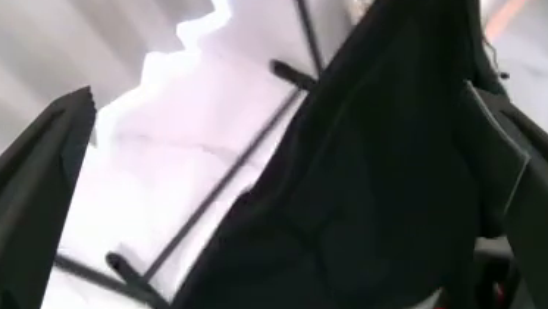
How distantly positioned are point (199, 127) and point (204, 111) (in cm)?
5.8

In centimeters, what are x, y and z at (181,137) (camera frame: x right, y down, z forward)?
(-27.8, -5.1, 142.3)

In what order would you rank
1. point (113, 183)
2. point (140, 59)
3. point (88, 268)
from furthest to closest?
point (140, 59) > point (113, 183) > point (88, 268)

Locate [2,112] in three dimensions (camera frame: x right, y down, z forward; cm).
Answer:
(-76.9, -11.7, 129.3)

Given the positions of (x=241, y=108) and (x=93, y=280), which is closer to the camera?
(x=93, y=280)

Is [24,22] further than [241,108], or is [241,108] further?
[241,108]

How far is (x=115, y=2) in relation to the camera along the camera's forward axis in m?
1.41

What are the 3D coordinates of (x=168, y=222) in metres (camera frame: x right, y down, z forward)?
(-0.288, 0.185, 1.304)

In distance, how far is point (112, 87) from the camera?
1559mm

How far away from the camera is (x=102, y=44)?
4.764 feet

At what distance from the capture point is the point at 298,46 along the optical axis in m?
1.49

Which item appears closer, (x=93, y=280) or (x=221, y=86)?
(x=93, y=280)

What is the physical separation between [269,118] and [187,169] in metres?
0.28

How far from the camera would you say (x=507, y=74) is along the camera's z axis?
1277 mm

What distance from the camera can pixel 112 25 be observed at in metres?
1.45

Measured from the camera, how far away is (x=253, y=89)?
145.1 cm

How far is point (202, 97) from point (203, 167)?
0.792 feet

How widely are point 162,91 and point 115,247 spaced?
50.9cm

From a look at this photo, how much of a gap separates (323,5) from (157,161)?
72.8cm

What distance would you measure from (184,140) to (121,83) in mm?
353

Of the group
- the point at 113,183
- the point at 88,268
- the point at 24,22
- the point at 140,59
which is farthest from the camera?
the point at 140,59

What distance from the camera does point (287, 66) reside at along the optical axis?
1.43m

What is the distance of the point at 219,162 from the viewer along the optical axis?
1.36m
